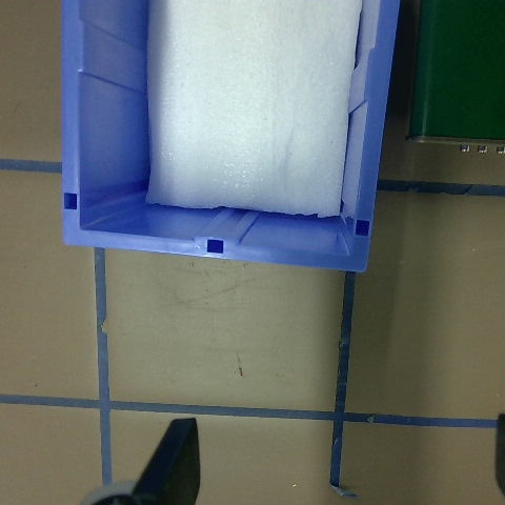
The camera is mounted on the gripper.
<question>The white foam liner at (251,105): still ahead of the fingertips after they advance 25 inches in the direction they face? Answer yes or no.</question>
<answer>no</answer>
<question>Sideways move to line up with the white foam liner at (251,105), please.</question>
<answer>left by 5.9 centimeters</answer>
